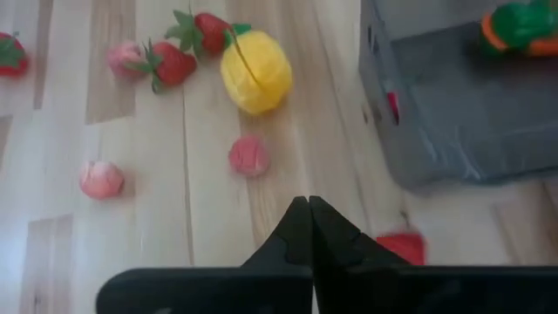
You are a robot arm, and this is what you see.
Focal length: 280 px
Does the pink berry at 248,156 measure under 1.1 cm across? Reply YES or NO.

NO.

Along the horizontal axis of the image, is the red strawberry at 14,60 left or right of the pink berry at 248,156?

Left.

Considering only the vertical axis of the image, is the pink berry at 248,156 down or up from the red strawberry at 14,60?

Down.

